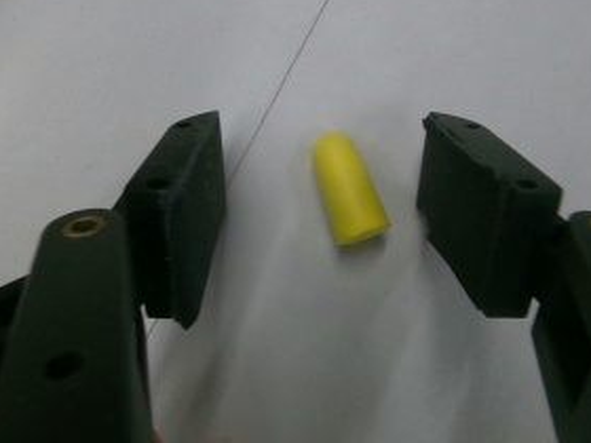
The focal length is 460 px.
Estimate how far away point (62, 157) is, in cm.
10.9
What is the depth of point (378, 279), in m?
0.104
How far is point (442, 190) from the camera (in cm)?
8.9
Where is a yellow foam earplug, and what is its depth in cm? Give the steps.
Location: (357, 216)
Edge pixels: (330, 133), (366, 239)
Size in the image = √((366 − 330)² + (239 − 133)²) = 112 px
Real size ≈ 2.5 cm
Depth = focal length × real size / size in the image = 460 × 2.5 / 112 = 10.3 cm
